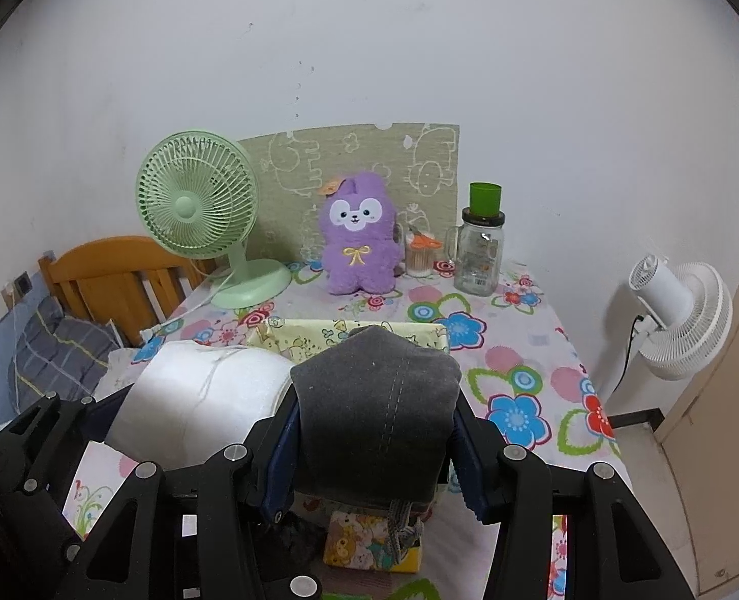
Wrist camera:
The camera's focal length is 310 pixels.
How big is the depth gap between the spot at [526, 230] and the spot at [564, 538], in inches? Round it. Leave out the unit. 16
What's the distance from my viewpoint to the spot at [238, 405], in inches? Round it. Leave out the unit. 4
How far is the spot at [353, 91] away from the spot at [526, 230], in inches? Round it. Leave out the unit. 17
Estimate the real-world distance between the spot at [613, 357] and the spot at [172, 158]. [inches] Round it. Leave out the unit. 45
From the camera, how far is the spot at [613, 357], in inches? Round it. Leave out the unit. 28
